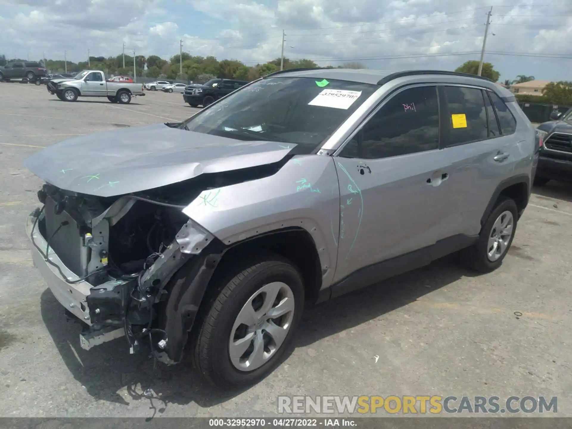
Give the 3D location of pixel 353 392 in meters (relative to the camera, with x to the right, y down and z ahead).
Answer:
(0.42, 1.12, 2.91)

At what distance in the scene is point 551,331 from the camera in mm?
3857

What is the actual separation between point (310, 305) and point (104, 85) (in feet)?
76.3

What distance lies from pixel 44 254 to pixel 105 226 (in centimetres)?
62

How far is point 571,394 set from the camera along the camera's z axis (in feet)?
10.1

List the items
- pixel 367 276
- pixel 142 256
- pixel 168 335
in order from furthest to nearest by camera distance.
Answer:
1. pixel 367 276
2. pixel 142 256
3. pixel 168 335

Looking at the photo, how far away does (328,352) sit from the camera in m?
3.30

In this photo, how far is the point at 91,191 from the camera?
2.42m

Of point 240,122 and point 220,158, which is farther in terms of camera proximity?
point 240,122

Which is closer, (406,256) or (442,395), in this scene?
(442,395)

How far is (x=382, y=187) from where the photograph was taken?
3.24m

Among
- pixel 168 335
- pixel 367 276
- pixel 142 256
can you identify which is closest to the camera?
pixel 168 335

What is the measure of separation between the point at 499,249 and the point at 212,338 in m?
3.59

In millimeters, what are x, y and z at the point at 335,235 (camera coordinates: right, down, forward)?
(322, 138, 3016)

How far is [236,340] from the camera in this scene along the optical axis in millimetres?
2750

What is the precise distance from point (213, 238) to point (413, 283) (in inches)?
110

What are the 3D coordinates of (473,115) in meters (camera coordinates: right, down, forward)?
(1.72, -0.91, 4.26)

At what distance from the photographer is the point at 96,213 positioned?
2.58 meters

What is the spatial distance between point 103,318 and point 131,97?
2905cm

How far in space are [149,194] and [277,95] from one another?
5.40 feet

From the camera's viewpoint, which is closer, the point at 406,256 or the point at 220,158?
the point at 220,158

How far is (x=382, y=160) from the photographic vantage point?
10.8ft

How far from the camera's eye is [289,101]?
3641 millimetres
